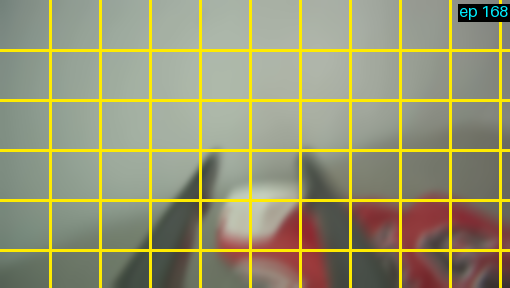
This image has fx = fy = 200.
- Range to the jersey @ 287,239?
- about 20 centimeters
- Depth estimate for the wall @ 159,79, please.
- about 31 centimeters
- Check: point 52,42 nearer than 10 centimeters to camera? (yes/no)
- no
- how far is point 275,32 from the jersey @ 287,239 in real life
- about 33 centimeters
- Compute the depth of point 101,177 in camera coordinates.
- about 35 centimeters
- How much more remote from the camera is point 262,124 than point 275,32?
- about 7 centimeters
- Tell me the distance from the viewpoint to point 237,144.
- about 41 centimeters
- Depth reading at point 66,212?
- about 36 centimeters
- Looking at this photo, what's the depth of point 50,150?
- about 31 centimeters
